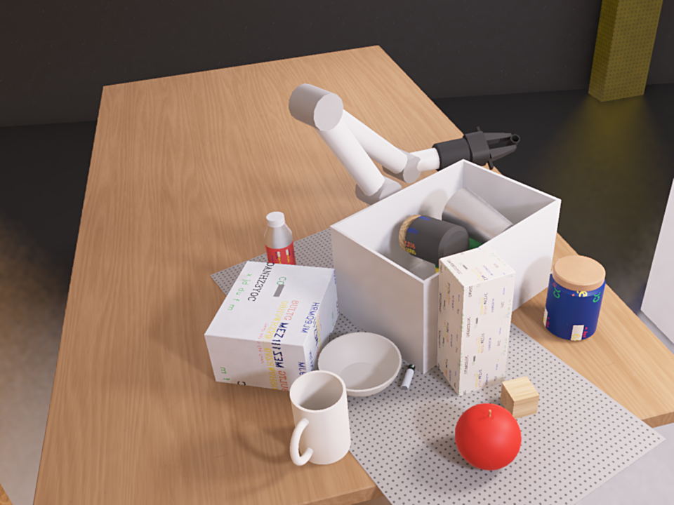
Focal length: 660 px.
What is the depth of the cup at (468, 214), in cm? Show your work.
Physical size ≈ 9.7 cm
Edge pixels: (449, 199), (496, 236)
Size in the image = √((496 − 449)² + (236 − 199)²) = 60 px
Depth = focal length × physical size ÷ size in the image = 660 × 9.7 ÷ 60 = 106.7 cm
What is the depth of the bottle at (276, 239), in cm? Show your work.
Physical size ≈ 4.7 cm
Edge pixels: (265, 241), (292, 237)
Size in the image = √((292 − 265)² + (241 − 237)²) = 27 px
Depth = focal length × physical size ÷ size in the image = 660 × 4.7 ÷ 27 = 114.9 cm
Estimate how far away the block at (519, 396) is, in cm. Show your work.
Physical size ≈ 5.1 cm
Edge pixels: (515, 378), (524, 416)
Size in the image = √((524 − 515)² + (416 − 378)²) = 39 px
Depth = focal length × physical size ÷ size in the image = 660 × 5.1 ÷ 39 = 86.3 cm
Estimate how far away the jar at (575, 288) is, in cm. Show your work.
Physical size ≈ 12.9 cm
Edge pixels: (568, 340), (580, 256)
Size in the image = √((580 − 568)² + (340 − 256)²) = 85 px
Depth = focal length × physical size ÷ size in the image = 660 × 12.9 ÷ 85 = 100.2 cm
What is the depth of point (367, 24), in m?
3.65
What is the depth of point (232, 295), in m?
1.00
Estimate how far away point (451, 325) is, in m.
0.89
